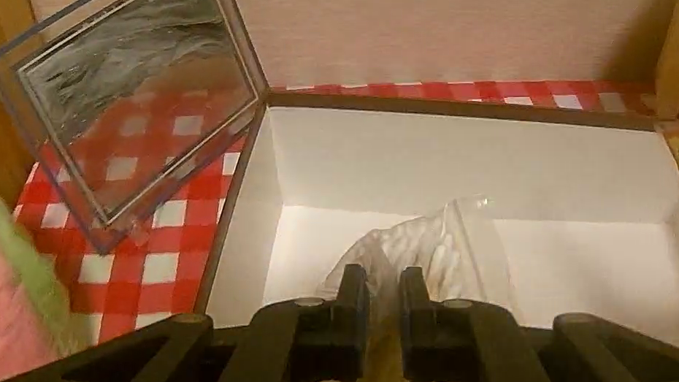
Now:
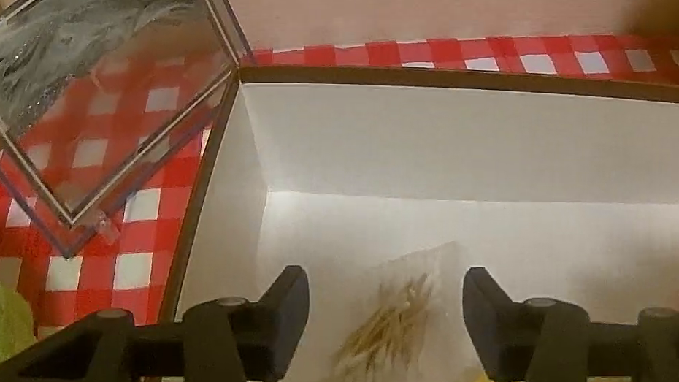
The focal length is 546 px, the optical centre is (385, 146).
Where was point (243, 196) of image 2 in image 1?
[264, 202]
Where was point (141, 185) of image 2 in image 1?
[168, 197]
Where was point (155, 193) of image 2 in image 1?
[181, 204]
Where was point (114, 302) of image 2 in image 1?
[144, 296]
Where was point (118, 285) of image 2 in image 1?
[146, 280]
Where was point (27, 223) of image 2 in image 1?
[62, 225]
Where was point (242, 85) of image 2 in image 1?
[269, 109]
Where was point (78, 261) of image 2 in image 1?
[110, 258]
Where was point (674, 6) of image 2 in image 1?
[644, 55]
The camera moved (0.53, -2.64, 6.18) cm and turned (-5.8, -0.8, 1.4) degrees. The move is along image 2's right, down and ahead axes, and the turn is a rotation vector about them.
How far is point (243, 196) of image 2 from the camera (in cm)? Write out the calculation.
Same point in image 1: (264, 202)
Lens distortion: small
Without the rotation = (264, 202) rotated by (5.8, 0.8, -1.4) degrees = (273, 149)
Parallax in y = 149 - 196 = -47 px
Pixels from centre = 149 - 146 = 3 px
Depth = (focal length * move down - pixels from centre * move ahead) / parallax = (546 * (-2.64) - 3 * 6.18) / (-47) = (-1441.44 - 18.54) / (-47) = -1459.98 / (-47) = 31.1 cm
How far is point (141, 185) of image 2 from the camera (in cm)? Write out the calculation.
Same point in image 1: (168, 197)
Lens distortion: too large to triangulate
Estimated depth ≈ 37.2 cm
